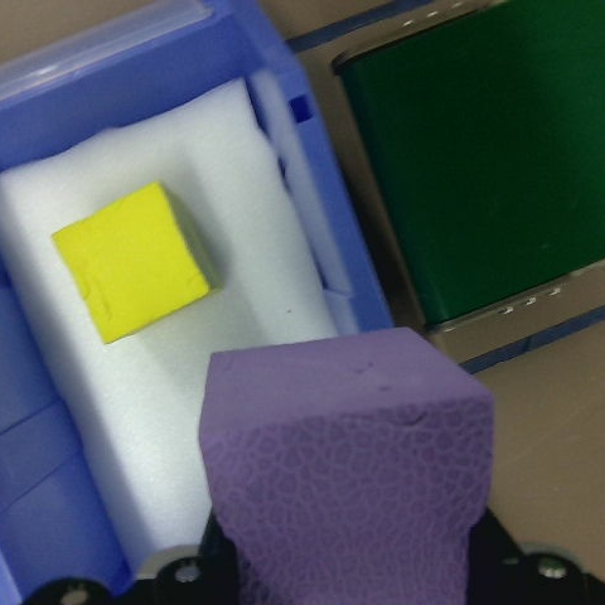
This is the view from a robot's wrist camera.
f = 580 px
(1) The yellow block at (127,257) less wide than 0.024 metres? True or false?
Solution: false
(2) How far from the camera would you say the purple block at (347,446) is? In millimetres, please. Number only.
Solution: 114
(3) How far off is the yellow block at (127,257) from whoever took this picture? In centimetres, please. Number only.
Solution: 28.8
